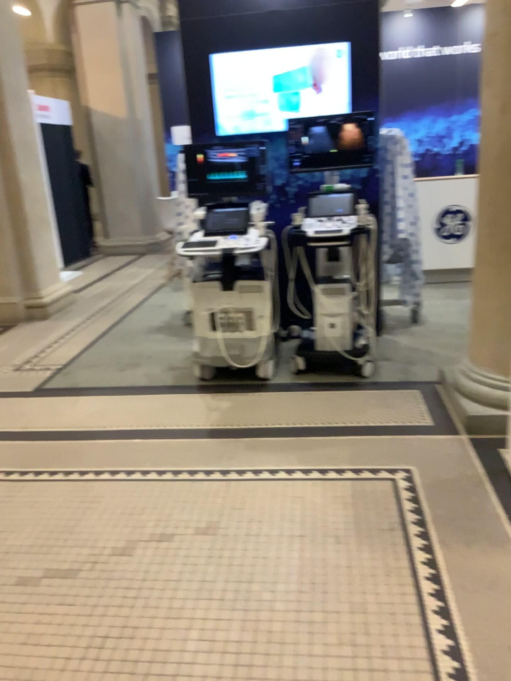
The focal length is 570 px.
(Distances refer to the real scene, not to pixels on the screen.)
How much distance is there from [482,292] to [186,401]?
6.08ft

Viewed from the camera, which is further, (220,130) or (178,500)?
(220,130)

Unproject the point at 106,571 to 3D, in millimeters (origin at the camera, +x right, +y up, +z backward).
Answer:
(-556, -899, -2146)

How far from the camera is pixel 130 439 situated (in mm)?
3176

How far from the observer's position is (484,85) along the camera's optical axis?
8.72 ft

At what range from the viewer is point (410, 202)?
4383 millimetres

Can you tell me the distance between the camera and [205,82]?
13.5 ft

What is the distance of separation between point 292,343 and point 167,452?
129cm

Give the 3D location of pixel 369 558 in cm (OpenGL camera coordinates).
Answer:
(43, -84, -212)

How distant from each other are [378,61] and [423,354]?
2066 millimetres

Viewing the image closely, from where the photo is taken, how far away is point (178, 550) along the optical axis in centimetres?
224

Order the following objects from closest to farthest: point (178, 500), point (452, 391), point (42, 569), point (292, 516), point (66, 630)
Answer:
point (66, 630) → point (42, 569) → point (292, 516) → point (178, 500) → point (452, 391)

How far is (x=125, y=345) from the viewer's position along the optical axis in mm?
4676

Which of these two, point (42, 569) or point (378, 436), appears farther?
point (378, 436)

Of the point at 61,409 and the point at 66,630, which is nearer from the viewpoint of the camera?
the point at 66,630

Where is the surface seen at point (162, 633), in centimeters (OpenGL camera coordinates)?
(-30, -97, -184)

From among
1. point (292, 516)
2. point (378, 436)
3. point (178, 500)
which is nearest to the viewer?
point (292, 516)

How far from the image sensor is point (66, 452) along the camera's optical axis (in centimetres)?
307

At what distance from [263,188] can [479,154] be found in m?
1.45

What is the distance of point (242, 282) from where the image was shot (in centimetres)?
388

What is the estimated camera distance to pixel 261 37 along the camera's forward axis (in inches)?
159

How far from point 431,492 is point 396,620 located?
77cm

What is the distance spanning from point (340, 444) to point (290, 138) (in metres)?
2.23
